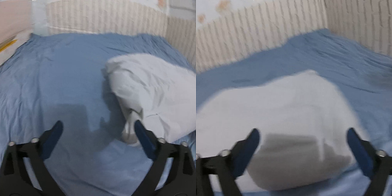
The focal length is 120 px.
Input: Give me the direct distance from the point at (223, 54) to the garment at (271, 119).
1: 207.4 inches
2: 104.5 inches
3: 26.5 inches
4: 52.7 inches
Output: 4: 52.7 inches
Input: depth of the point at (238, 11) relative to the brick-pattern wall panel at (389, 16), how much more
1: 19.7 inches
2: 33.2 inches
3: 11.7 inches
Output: 1: 19.7 inches
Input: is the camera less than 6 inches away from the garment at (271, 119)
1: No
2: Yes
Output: 1: No
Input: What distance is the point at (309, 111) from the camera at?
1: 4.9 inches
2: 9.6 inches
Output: 2: 9.6 inches
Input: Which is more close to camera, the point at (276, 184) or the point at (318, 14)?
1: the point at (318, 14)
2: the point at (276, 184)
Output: 2: the point at (276, 184)
